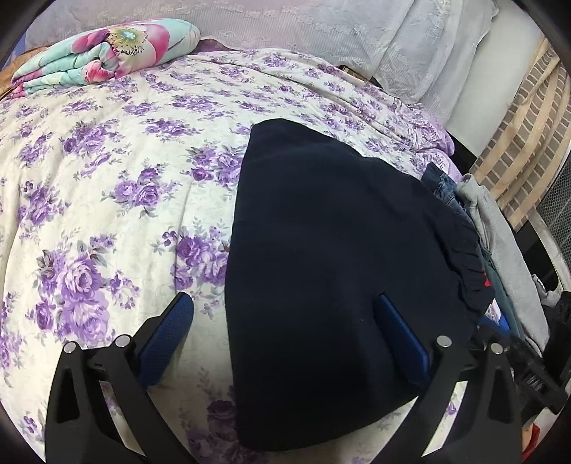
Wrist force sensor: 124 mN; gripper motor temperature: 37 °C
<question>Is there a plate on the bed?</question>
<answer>No, there is no plate on the bed.</answer>
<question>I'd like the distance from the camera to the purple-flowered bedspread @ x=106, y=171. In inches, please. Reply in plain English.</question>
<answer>From the look of it, the purple-flowered bedspread @ x=106, y=171 is 5.2 inches from the camera.</answer>
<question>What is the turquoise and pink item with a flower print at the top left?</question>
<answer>A folded floral cloth or blanket</answer>
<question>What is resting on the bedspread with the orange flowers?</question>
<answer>The flowers are purple; dark folded fabric is resting on it.</answer>
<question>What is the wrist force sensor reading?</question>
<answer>The wrist force sensor reads 124 mN.</answer>
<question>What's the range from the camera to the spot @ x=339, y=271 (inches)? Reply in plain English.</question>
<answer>In this image, the depth of the spot @ x=339, y=271 is roughly 4.3 inches.</answer>
